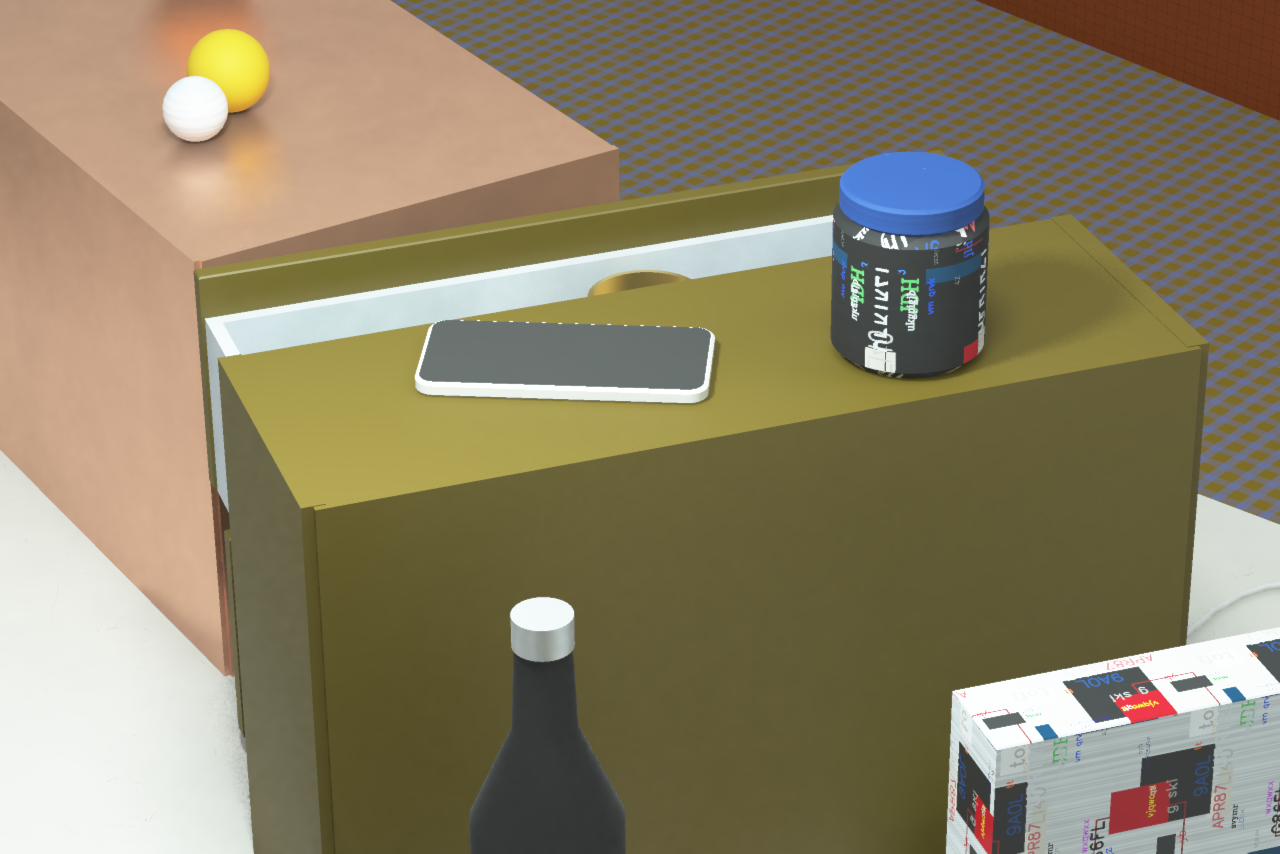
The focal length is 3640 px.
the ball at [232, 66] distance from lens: 7.3 ft
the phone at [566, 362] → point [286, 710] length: 0.8 ft
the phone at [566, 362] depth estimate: 6.2 ft
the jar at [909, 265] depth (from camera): 6.0 ft
